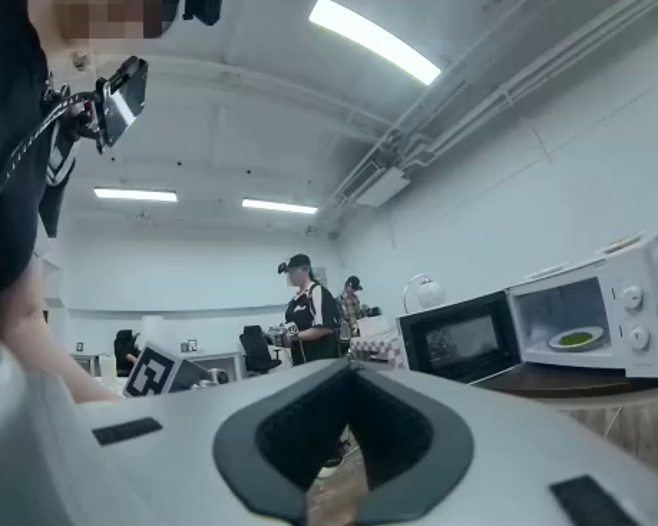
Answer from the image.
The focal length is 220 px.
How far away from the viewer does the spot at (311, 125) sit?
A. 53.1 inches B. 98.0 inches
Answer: B. 98.0 inches
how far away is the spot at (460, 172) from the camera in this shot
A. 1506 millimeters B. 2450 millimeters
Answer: B. 2450 millimeters
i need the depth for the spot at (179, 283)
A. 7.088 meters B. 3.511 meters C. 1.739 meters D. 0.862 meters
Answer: B. 3.511 meters
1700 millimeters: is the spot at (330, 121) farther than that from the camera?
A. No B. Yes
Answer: B. Yes
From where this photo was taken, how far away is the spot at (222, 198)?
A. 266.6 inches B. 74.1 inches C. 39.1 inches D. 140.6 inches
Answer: D. 140.6 inches
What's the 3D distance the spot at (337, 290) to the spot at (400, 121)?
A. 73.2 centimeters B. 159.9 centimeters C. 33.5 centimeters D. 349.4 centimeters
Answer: D. 349.4 centimeters
